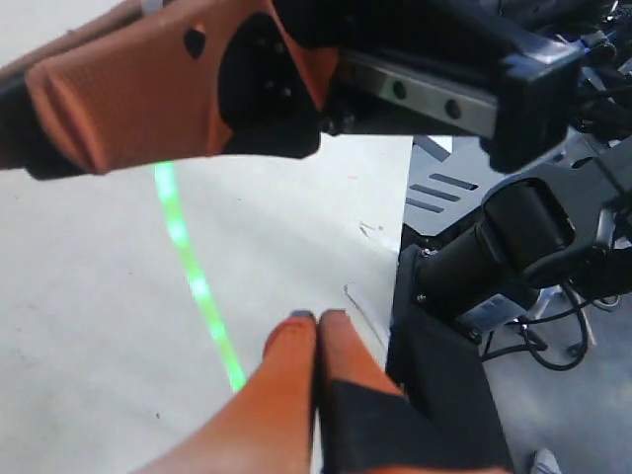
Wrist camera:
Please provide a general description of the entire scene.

A gripper with orange and black parts extends over a pale work surface, on which a vividly coloured narrow strip is visible. To the right, beyond the edge of the surface, there are dark objects and a cable above a grey floor.

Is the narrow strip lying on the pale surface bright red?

No, it is bright green.

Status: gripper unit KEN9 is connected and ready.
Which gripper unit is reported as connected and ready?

The gripper unit reported as connected and ready is KEN9.

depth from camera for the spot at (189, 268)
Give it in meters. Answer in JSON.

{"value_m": 0.380}

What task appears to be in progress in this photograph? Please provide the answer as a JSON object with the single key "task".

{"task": "possibly handling an item on a pale surface with a gripper"}

